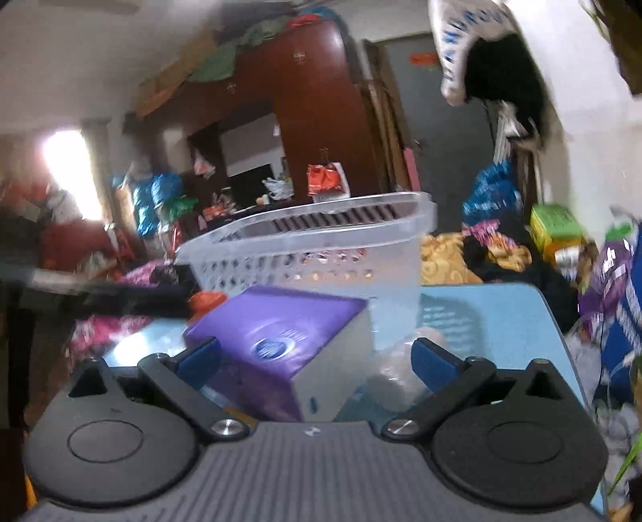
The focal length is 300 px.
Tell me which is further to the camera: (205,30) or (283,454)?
(205,30)

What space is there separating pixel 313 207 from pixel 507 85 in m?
1.113

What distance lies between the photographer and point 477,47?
84.2 centimetres

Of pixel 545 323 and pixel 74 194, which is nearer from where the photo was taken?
pixel 545 323

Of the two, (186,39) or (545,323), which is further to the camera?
(186,39)

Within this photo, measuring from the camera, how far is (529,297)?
29.6 centimetres

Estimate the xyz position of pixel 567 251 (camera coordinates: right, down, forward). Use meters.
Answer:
(0.869, -0.062, 0.769)

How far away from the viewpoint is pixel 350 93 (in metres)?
2.146

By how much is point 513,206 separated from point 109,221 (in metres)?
3.921

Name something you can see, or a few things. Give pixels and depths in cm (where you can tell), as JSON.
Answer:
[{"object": "basket", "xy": [317, 249], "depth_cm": 24.1}, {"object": "wardrobe", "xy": [321, 121], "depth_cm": 232.5}, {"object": "clear bottle", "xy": [405, 361]}]

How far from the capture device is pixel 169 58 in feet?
9.135

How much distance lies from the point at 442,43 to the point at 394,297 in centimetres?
122.7

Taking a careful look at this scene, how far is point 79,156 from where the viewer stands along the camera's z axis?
253.4cm

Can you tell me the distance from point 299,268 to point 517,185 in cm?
160.5

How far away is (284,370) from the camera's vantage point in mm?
158

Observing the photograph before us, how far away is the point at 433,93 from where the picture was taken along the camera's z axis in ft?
7.026

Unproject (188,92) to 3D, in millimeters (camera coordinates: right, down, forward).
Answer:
(-1415, -1942, 2669)

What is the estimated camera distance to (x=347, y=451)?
5.1 cm
